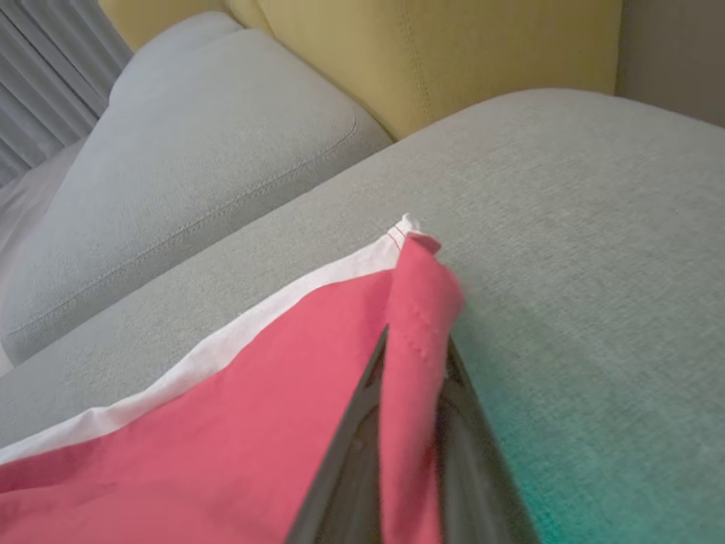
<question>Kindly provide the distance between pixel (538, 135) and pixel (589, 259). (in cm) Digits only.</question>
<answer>12.7</answer>
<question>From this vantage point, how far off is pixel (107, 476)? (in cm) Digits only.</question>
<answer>15.4</answer>
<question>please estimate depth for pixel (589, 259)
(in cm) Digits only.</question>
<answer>15.9</answer>
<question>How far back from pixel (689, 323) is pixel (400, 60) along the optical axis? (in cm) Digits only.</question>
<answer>29.3</answer>
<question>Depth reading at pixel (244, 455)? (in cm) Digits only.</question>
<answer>13.2</answer>
